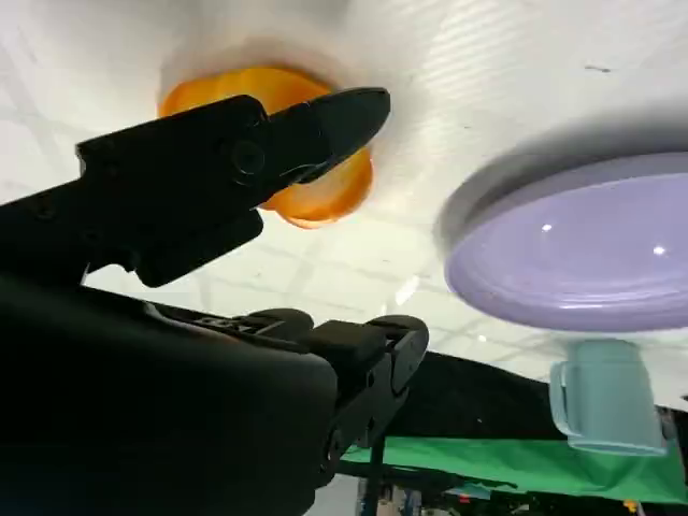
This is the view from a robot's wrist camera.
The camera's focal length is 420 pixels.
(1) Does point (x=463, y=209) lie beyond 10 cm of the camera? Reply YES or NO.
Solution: YES.
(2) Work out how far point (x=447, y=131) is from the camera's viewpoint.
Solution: The depth is 19.4 cm.
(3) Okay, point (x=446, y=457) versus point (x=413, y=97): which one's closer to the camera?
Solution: Point (x=413, y=97) is nearer.
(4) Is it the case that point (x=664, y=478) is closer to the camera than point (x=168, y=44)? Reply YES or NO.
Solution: NO.
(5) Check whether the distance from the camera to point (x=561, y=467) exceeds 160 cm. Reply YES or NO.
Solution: NO.
